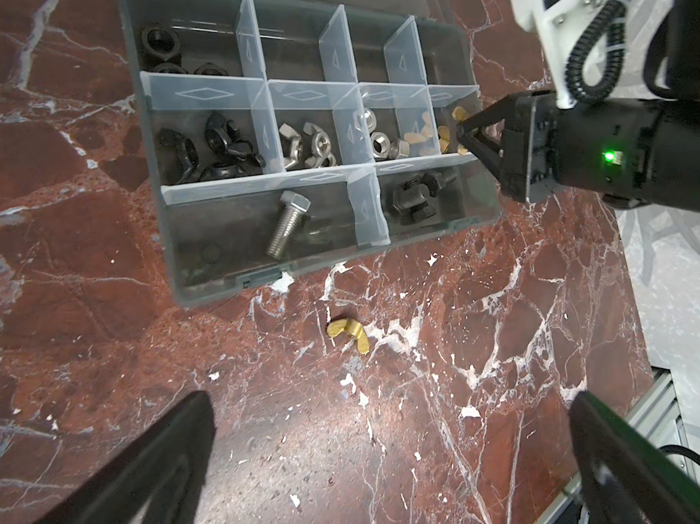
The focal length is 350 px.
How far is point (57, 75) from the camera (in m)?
0.231
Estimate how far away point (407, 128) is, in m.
0.358
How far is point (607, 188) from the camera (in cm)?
21.8
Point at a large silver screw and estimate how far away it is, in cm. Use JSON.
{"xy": [298, 204], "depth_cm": 27.9}
